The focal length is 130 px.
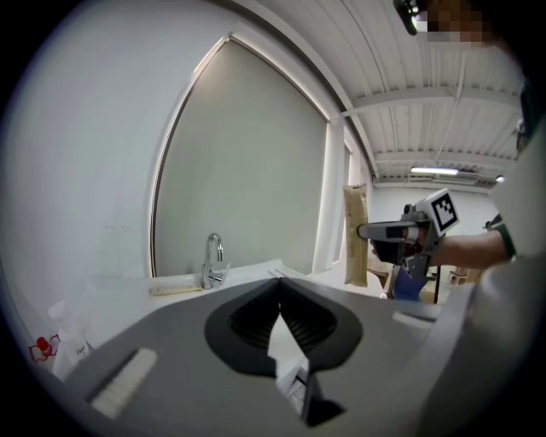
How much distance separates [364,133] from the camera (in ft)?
5.732

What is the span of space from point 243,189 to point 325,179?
1.161m

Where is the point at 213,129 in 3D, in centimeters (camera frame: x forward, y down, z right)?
(61.1, -50.5, -35.1)

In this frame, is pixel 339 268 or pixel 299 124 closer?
pixel 299 124

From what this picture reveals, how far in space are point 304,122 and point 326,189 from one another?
2.705 ft

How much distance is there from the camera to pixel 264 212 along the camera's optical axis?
92.5cm

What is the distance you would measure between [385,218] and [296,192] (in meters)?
4.073

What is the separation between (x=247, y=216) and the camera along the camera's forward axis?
2.731 ft

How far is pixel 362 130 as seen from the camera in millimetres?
1682

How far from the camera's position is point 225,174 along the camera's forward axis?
70.1 cm

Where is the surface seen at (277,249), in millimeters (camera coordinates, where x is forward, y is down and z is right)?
(1059, 271, 21)

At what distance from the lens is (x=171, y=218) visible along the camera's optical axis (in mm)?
530

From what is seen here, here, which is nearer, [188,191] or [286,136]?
[188,191]

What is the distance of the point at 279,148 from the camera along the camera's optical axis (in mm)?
967

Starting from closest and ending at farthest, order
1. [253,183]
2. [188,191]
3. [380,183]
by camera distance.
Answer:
[188,191]
[253,183]
[380,183]

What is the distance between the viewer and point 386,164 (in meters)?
2.742

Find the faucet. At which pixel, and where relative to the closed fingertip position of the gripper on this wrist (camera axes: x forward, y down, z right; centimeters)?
[212,255], offset (37.1, 10.2, -26.4)

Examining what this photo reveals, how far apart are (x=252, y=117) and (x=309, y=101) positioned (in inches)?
39.39
